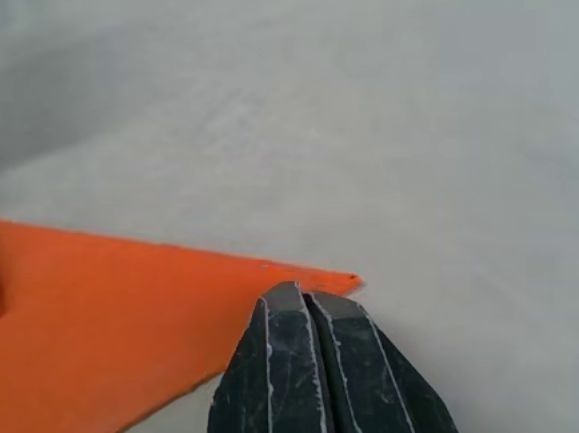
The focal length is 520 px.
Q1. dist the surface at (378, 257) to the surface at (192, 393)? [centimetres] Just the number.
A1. 4.6

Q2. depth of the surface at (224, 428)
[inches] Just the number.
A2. 2.4

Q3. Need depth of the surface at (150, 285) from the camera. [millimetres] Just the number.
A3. 113

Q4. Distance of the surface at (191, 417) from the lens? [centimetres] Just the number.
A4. 9.4

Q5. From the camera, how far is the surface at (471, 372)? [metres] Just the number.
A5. 0.092

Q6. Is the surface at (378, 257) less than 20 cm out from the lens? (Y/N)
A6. Y

